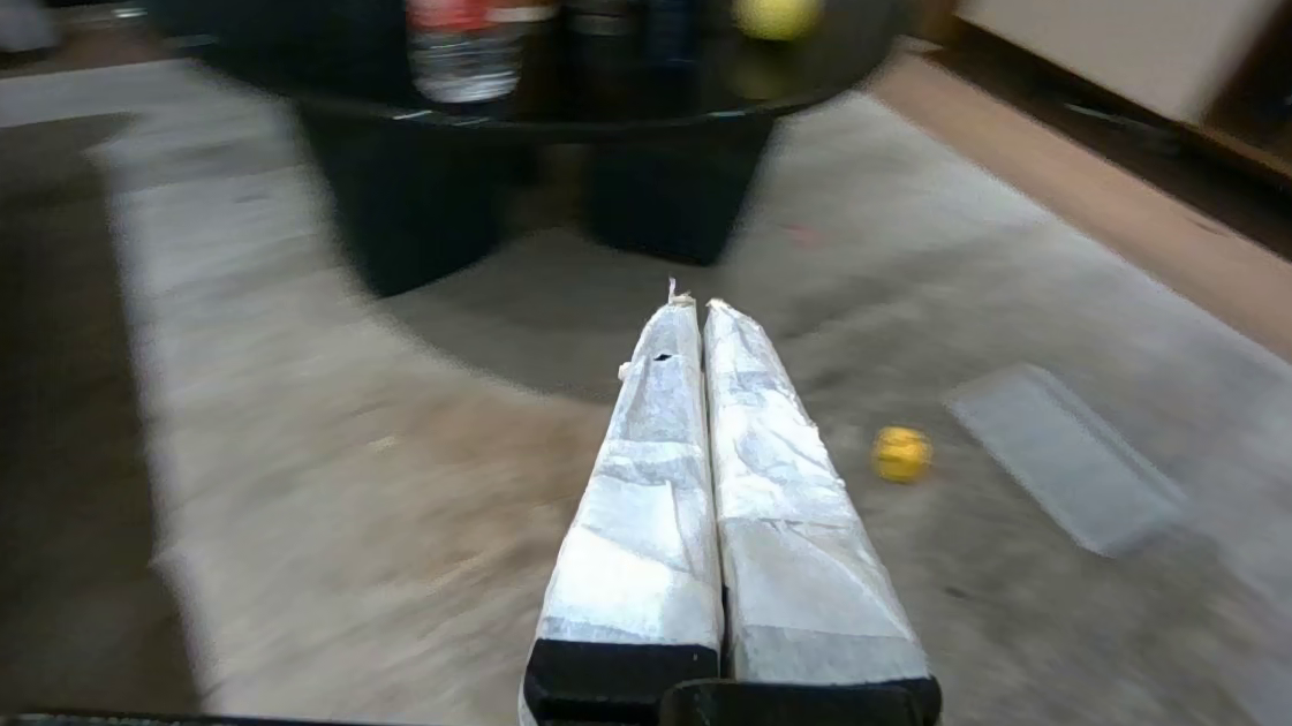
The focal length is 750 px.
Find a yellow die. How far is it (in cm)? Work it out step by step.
Location: (900, 448)
Opposite edges: (874, 450), (929, 459)
Apparent size = √((929 − 874)² + (459 − 450)²) = 56 px
Real size ≈ 6.7 cm
Distance from the camera = focal length × real size ÷ apparent size = 750 × 6.7 ÷ 56 = 89.7 cm
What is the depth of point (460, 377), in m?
0.981
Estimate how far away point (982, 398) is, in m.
1.029
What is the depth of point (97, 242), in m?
1.110
